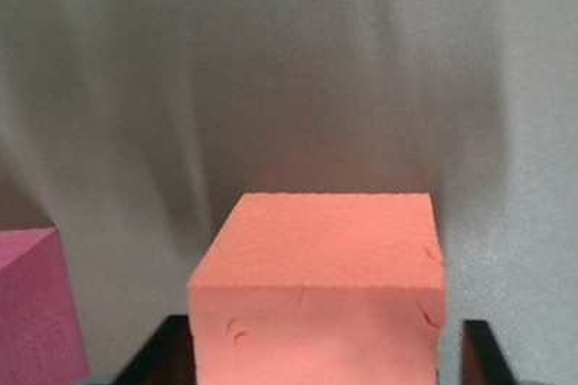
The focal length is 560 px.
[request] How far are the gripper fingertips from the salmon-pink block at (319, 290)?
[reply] 0.057 metres
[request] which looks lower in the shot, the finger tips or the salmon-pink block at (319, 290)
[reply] the finger tips
